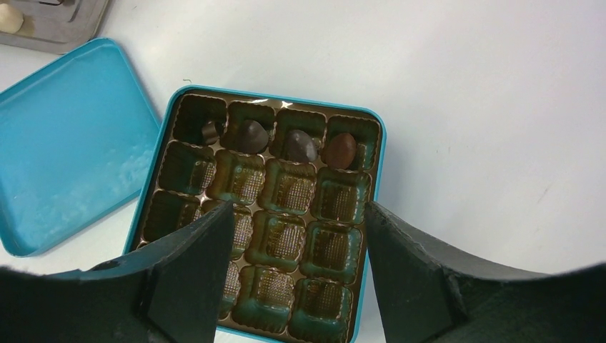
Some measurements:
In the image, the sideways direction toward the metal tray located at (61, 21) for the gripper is left.
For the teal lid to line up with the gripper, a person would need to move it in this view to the right.
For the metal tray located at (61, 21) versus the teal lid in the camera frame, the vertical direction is up.
